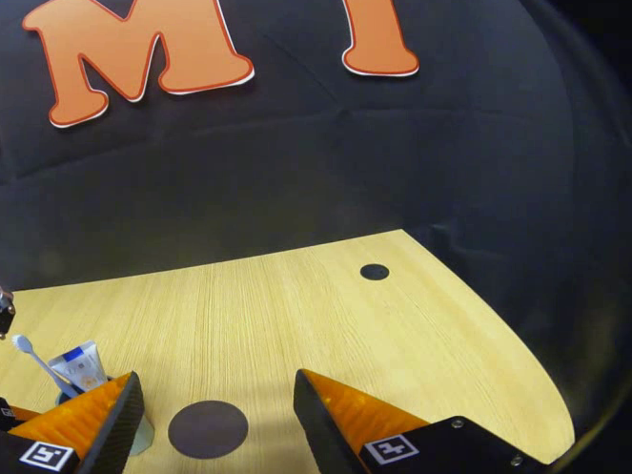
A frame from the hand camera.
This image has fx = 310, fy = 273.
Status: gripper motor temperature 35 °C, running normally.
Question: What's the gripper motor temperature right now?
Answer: The gripper motor temperature is 35 °C.

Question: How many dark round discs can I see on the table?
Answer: There are two dark round discs on the table.

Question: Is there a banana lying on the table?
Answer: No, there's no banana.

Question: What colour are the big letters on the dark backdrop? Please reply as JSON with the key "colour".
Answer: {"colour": "orange"}

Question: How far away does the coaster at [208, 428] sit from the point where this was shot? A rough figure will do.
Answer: Approx. 27cm.

